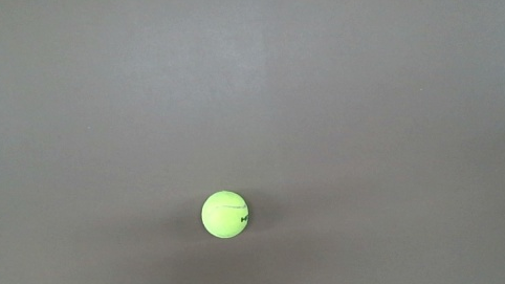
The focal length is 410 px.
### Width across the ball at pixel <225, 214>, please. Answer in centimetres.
6.5 centimetres

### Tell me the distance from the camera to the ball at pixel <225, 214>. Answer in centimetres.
55.3 centimetres

